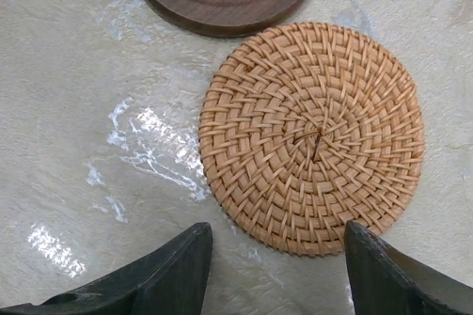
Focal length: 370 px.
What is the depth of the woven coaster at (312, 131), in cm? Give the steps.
True size ≈ 10.1 cm
Edge pixels: (311, 23), (311, 255)
Apparent size = 255 − 23 = 232 px
Distance = focal length × true size / apparent size = 370 × 10.1 / 232 = 16.1 cm
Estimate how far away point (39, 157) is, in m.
0.15
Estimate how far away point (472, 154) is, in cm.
17.0
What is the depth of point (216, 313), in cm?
14.9
